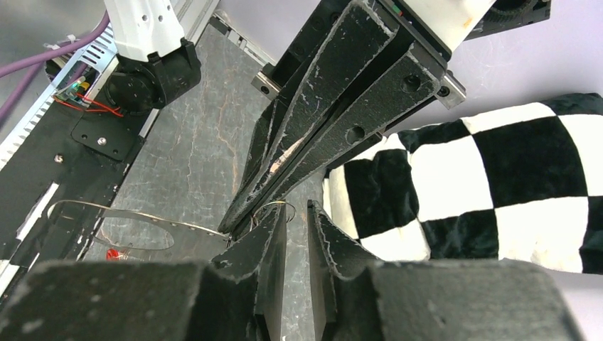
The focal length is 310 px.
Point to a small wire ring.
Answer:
(276, 202)

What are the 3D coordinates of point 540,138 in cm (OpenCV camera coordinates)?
(44.3, -6.0, 56.0)

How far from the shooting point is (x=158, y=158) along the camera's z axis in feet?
1.54

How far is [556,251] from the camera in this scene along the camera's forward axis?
21.77 inches

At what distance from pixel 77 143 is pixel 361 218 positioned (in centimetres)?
48.2

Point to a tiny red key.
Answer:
[111, 253]

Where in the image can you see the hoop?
(141, 215)

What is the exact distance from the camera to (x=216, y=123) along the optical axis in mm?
552

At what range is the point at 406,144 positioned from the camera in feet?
2.11

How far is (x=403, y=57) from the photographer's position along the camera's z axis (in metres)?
0.12

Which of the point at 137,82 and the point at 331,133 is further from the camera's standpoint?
the point at 137,82

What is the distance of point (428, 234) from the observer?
0.59m

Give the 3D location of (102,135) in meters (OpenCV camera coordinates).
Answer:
(-0.269, -0.049, 0.415)

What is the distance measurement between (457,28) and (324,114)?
64 mm

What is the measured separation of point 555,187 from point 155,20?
0.66 meters

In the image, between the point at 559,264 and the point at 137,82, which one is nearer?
the point at 137,82

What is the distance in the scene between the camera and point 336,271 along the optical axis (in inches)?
2.64

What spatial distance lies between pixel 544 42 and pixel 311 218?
68.7cm

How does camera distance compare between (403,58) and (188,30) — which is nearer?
(403,58)

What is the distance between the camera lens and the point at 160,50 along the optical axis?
341 millimetres
